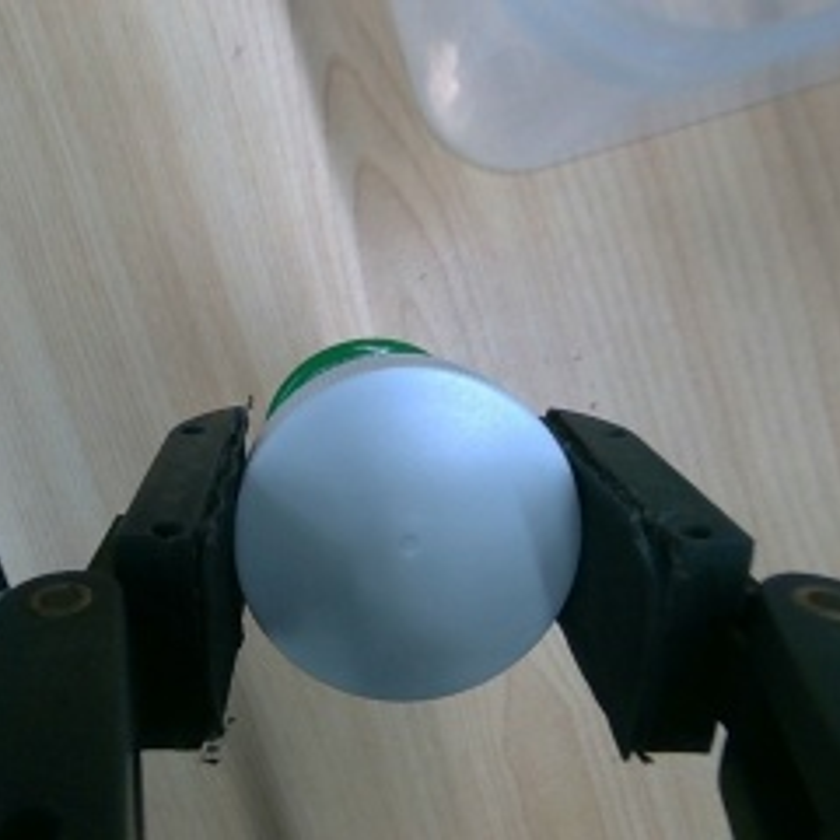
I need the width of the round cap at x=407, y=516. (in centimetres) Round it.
about 4 cm
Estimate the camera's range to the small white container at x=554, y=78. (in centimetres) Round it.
about 21 cm
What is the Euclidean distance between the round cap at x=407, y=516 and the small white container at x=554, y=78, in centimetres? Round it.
about 17 cm
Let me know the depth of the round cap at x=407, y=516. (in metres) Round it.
about 0.08 m
